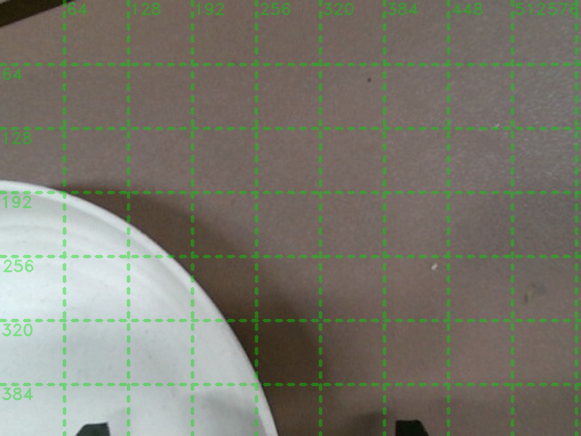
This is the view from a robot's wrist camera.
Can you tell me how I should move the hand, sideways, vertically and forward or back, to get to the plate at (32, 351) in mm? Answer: left by 80 / up by 20 / forward by 22
